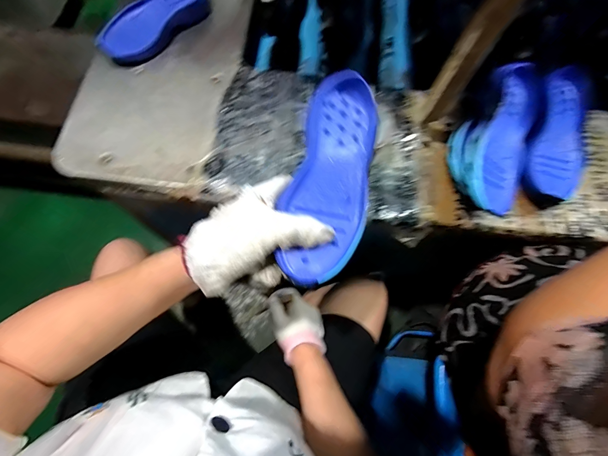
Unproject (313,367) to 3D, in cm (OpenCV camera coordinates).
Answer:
(1.3, 19.4, 42.6)

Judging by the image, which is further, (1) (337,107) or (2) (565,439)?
(1) (337,107)

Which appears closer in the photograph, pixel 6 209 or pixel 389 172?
pixel 389 172

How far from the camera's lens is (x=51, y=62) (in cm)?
78.1

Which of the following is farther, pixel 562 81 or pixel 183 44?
pixel 183 44

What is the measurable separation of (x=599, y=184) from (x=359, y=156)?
413 millimetres

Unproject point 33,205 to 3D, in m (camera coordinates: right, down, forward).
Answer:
(-0.935, -0.077, 1.058)

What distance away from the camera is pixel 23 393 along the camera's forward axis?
0.246 metres

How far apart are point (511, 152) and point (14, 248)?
1.502 m

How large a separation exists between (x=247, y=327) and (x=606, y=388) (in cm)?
88.0

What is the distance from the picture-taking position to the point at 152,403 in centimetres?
26.6

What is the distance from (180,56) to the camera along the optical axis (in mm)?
505

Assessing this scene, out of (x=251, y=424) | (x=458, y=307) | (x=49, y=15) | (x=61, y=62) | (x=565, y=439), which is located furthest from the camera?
(x=49, y=15)

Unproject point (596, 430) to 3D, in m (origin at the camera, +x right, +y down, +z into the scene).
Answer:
(0.162, 0.112, 0.169)

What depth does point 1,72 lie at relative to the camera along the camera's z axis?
79.2cm

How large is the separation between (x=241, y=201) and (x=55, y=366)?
212 millimetres

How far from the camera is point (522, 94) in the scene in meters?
0.411

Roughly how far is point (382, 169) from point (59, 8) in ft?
5.283

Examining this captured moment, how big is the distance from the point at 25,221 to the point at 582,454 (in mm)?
1463

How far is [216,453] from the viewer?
0.219 metres

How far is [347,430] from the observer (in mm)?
366

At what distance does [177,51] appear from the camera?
0.507m

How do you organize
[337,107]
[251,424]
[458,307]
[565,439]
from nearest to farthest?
[565,439] < [251,424] < [337,107] < [458,307]
